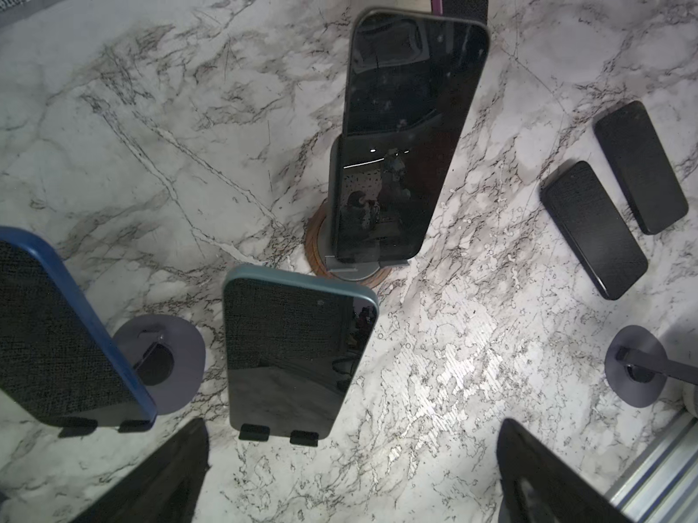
- Suppose you drive the end effector forward by 11cm. Would you still come up short of the light-blue-edged phone seen at (299, 320)? (Y/N)
= N.
- Should the jaws be shifted right to match up with the light-blue-edged phone seen at (299, 320)? (Y/N)
= N.
